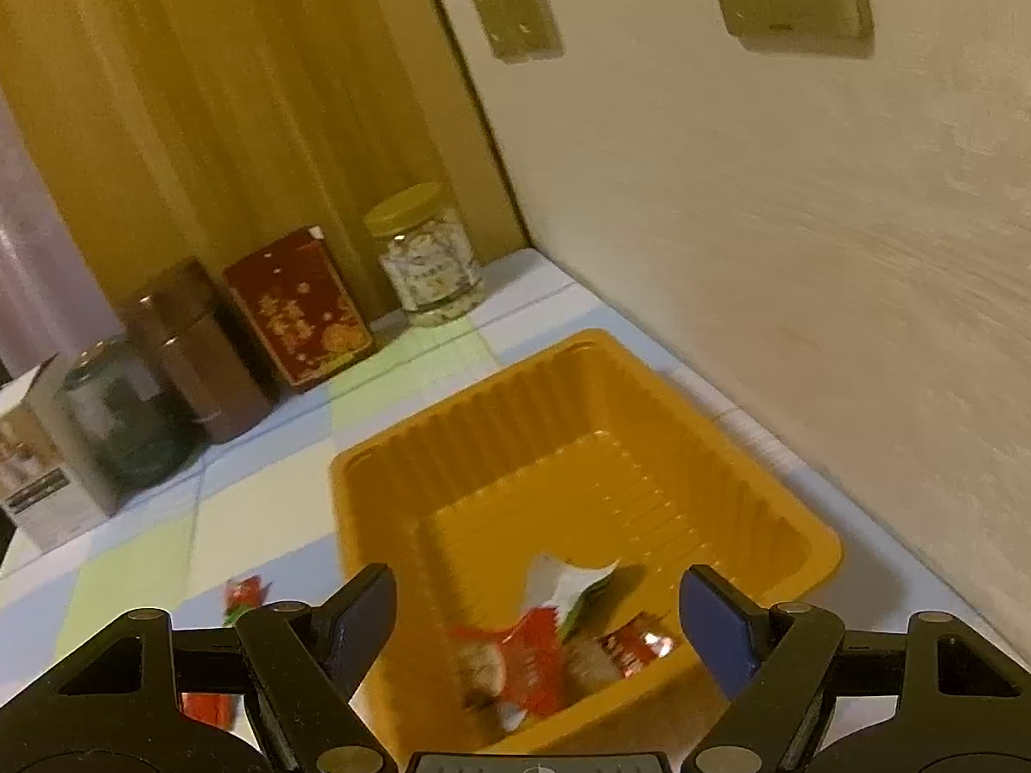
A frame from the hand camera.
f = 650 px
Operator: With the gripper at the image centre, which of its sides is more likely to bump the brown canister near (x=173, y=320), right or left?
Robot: left
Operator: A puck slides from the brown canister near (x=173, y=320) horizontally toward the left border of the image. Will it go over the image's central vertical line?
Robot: no
